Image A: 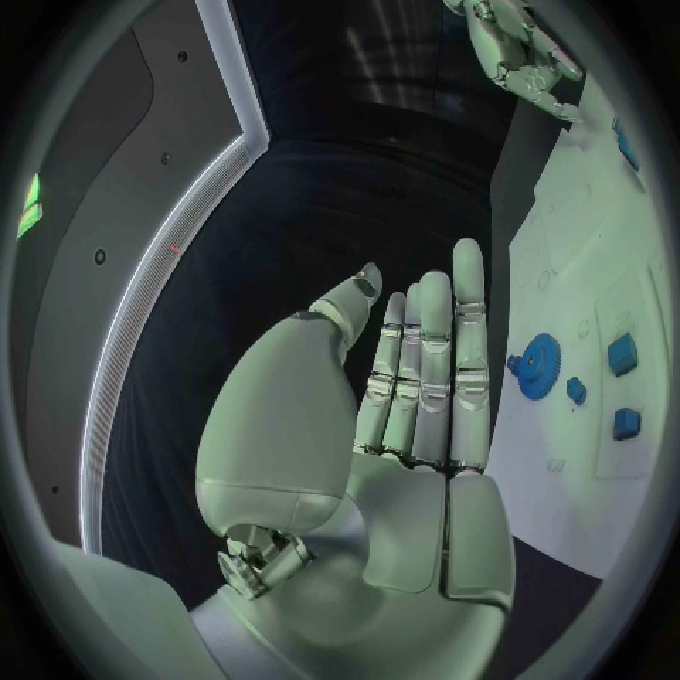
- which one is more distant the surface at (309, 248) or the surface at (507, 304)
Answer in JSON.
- {"value": "surface at (309, 248)"}
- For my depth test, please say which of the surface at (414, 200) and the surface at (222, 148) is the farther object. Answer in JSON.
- {"value": "surface at (222, 148)"}
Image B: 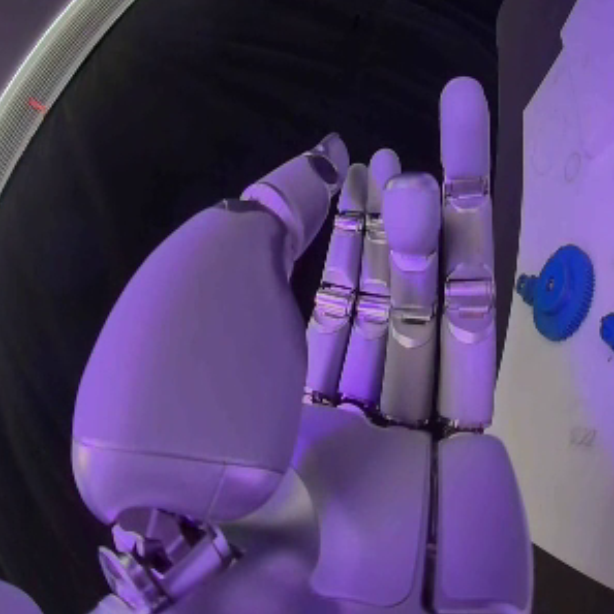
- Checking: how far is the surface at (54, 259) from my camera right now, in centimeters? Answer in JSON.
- {"value_cm": 65.6}
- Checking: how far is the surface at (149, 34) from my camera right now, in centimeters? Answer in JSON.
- {"value_cm": 75.3}
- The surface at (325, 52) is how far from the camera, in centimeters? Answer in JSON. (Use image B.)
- {"value_cm": 64.6}
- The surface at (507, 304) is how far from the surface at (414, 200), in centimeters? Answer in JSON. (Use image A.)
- {"value_cm": 63.0}
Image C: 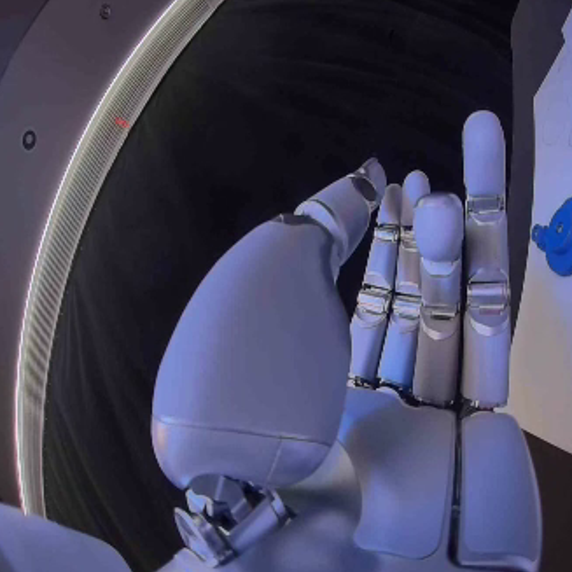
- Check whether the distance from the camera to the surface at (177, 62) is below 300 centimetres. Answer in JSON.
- {"value": true}
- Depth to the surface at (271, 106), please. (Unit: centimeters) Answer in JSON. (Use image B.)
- {"value_cm": 64.1}
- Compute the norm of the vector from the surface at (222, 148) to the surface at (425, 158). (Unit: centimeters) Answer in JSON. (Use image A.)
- {"value_cm": 137.9}
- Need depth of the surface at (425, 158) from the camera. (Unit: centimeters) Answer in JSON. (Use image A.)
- {"value_cm": 79.3}
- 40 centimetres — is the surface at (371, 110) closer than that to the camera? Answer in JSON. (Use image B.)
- {"value": false}
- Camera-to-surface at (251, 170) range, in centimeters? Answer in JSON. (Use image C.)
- {"value_cm": 70.1}
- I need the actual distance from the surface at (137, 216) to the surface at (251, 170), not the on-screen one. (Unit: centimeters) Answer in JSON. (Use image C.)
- {"value_cm": 57.3}
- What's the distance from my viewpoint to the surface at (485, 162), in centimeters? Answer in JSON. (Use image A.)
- {"value_cm": 66.4}
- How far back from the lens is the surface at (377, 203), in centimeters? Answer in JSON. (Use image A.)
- {"value_cm": 73.9}
